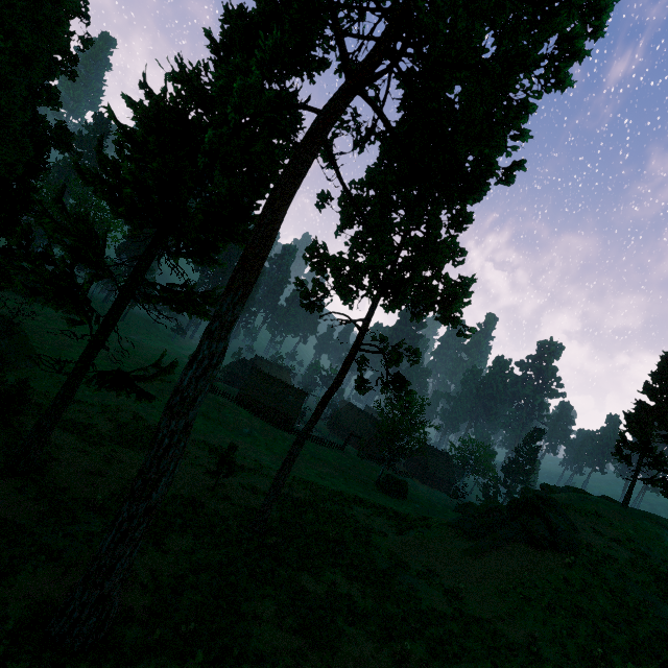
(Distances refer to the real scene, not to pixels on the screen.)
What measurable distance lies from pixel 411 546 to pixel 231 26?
35674 mm

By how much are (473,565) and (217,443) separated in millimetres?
26598

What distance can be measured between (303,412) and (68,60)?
209 feet

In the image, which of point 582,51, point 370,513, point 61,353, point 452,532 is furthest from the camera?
point 61,353

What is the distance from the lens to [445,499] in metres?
70.1

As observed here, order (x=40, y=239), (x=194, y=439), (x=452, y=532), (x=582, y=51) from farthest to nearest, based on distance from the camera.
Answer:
(x=40, y=239) → (x=194, y=439) → (x=452, y=532) → (x=582, y=51)

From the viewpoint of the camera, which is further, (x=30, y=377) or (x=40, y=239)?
(x=40, y=239)

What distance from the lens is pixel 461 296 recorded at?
1808 centimetres

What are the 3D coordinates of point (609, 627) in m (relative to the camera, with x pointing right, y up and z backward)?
(13.46, -14.38, -16.34)

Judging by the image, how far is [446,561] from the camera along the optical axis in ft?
75.2

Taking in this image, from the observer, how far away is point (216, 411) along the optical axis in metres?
46.5

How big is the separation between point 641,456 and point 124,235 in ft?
292

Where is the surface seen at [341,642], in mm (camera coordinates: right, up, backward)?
(300, -11839, -12820)

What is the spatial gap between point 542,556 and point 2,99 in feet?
118

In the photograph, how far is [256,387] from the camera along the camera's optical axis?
65.8m

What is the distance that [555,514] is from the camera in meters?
24.6

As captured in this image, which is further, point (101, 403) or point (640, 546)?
point (101, 403)

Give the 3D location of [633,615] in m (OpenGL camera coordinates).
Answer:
(15.14, -14.24, -16.91)

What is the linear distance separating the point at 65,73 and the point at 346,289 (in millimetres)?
47382

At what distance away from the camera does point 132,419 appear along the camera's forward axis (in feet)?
104

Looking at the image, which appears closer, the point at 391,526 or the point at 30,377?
the point at 391,526

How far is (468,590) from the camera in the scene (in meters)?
19.5

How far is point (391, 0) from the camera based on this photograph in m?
17.4
